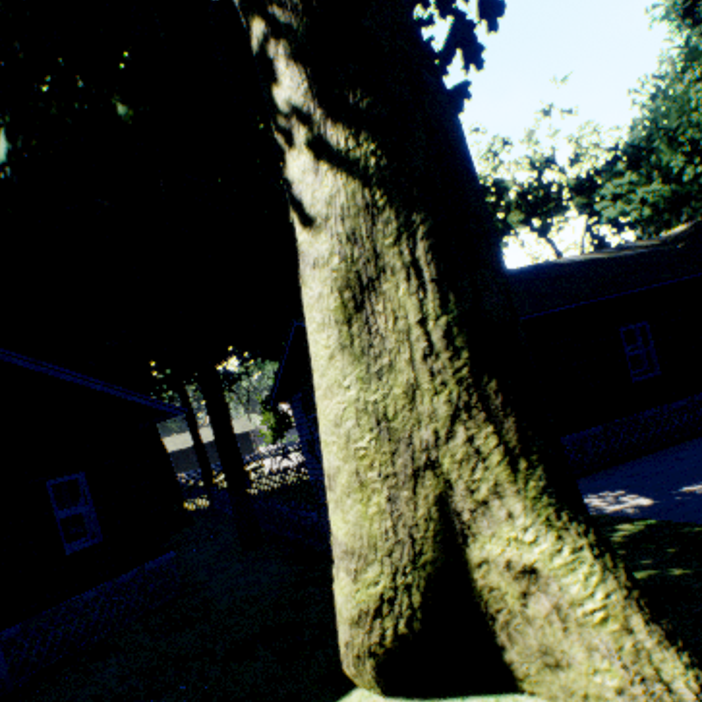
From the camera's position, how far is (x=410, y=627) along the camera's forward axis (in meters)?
6.49

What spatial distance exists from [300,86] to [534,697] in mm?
7215

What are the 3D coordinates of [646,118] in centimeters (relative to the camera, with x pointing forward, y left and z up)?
(5269, -2239, 1717)

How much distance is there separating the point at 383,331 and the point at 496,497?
221 cm

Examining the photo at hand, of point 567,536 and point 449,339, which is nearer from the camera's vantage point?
point 567,536

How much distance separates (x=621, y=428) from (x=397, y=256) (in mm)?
13565

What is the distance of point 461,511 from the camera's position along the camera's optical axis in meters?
6.43

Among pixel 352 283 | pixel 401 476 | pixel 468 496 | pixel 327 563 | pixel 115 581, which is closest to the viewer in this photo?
pixel 468 496

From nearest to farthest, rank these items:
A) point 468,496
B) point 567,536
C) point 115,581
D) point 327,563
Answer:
point 567,536 < point 468,496 < point 115,581 < point 327,563

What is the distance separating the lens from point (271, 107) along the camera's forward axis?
8.43m

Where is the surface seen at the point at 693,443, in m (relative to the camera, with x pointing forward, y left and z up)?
(17.34, -9.20, -2.64)

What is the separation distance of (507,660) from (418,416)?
2.71m

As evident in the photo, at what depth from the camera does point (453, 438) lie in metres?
6.55

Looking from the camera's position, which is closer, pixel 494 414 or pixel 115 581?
pixel 494 414

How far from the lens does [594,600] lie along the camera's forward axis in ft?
17.8

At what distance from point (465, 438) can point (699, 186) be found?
5221 cm

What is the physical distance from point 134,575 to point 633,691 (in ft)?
37.7

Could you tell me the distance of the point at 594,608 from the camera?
5.39 meters

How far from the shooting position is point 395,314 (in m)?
7.07

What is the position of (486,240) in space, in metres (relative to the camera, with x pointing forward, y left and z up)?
(7.31, -1.48, 1.17)

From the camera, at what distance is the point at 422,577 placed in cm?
650

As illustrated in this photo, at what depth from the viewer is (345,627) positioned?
23.4 feet

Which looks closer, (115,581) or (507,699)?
(507,699)
